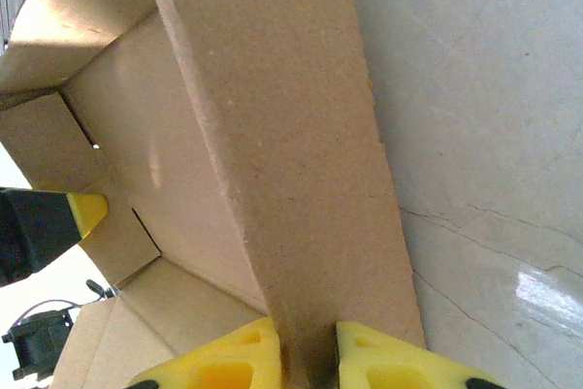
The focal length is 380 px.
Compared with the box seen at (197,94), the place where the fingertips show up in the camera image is lower.
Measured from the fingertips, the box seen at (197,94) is 6.3 cm away.
